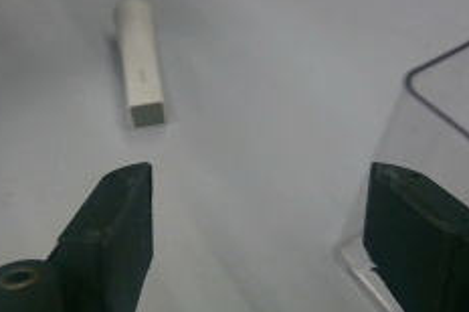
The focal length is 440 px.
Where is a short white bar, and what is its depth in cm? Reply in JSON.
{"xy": [140, 65], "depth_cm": 25.1}
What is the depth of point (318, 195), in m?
0.217
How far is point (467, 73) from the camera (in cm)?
26.9
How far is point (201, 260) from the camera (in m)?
0.197
